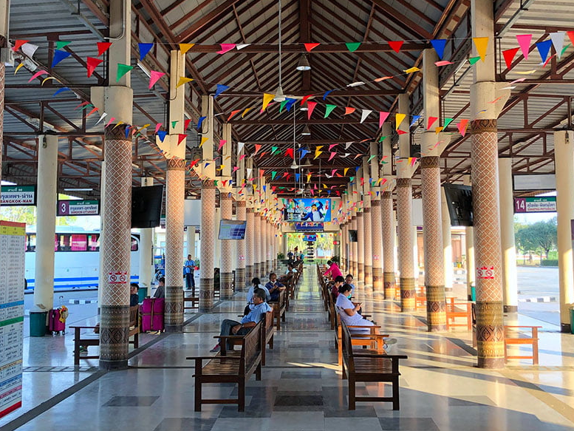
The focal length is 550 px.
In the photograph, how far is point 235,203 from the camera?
999 inches

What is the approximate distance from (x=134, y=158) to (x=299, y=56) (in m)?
7.91

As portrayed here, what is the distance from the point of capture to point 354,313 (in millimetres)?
9435

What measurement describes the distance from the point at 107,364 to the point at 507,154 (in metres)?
13.9

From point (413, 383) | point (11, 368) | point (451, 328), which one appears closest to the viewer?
point (11, 368)

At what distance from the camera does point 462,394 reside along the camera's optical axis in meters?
7.66

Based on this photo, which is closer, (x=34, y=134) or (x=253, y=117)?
(x=34, y=134)

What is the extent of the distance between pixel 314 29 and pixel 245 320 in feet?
40.3

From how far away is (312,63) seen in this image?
20.4 meters

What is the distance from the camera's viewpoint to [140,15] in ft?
38.4

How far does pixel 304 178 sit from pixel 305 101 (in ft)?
64.2

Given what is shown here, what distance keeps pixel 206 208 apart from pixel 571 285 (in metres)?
11.2

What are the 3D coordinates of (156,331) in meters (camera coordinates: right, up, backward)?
(-3.23, -2.86, -13.73)

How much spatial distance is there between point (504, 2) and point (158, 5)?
713 centimetres

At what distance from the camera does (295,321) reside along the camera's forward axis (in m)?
15.8

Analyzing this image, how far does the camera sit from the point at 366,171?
28.7m

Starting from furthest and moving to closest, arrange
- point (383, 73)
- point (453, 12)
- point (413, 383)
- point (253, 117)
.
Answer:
point (253, 117) → point (383, 73) → point (453, 12) → point (413, 383)

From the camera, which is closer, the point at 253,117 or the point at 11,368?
the point at 11,368

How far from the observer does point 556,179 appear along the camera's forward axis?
1396 cm

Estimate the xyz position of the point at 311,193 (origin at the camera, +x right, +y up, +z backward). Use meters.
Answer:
(1.93, 1.76, -43.49)

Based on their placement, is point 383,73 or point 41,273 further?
point 383,73

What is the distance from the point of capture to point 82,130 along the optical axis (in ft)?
45.8

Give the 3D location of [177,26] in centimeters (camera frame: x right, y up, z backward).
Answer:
(-261, 452, -1309)
